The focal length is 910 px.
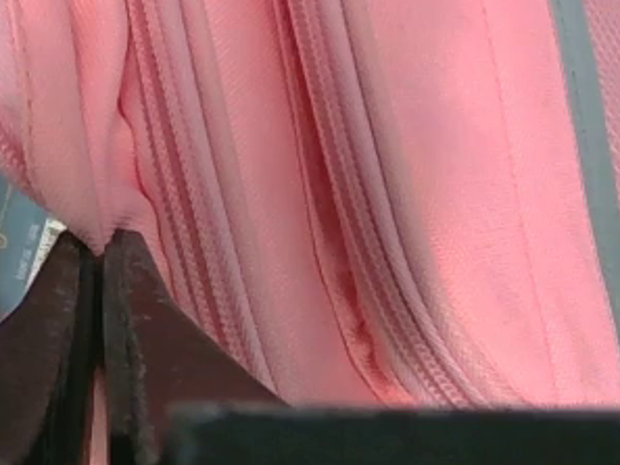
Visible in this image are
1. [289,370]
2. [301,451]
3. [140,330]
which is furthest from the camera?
[289,370]

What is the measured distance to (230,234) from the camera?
159 millimetres

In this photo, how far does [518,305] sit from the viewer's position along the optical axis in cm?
19.0

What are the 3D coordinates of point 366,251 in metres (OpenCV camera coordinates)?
(0.010, 0.003, 0.179)

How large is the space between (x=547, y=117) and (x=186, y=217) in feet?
0.270

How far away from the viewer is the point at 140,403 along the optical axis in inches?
3.17

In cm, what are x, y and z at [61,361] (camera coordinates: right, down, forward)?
(-2.5, 1.3, 9.0)

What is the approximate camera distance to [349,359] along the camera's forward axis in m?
0.181

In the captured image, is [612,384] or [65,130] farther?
[612,384]

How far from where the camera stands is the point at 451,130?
0.187 m

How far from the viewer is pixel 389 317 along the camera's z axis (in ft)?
0.595

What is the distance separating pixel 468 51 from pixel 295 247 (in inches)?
2.22

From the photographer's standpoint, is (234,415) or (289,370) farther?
(289,370)

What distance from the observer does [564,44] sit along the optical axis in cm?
20.1

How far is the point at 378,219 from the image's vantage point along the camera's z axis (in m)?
0.179

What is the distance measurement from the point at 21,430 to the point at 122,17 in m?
0.101

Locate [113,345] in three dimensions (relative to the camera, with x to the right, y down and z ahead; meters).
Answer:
(-0.021, 0.012, 0.095)

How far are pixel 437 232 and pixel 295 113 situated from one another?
35mm

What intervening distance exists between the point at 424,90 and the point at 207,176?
52 millimetres

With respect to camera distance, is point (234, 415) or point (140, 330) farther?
point (140, 330)

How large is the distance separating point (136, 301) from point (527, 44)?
0.120m

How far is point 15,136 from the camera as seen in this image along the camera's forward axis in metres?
0.130

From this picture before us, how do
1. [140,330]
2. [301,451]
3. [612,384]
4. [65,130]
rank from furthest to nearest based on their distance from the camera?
[612,384]
[65,130]
[140,330]
[301,451]
